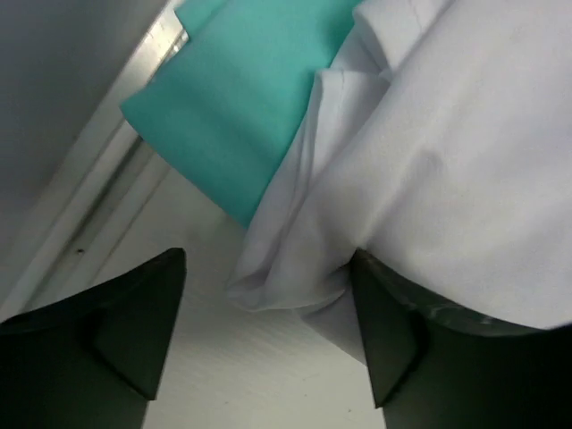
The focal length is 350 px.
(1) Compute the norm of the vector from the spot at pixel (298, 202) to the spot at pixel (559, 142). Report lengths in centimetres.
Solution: 10.8
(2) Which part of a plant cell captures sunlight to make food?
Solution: The chloroplast
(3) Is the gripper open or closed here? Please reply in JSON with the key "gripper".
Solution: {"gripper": "open"}
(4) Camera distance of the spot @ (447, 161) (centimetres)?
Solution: 12.6
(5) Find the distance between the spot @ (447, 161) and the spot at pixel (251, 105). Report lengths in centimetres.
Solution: 7.4
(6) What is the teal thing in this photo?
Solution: It looks like a flat piece of teal fabric, perhaps a folded cloth.
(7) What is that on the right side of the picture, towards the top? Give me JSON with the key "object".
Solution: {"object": "crumpled white or pale lavender fabric"}
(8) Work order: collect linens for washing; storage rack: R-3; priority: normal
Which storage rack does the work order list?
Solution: The work order lists storage rack R-3.
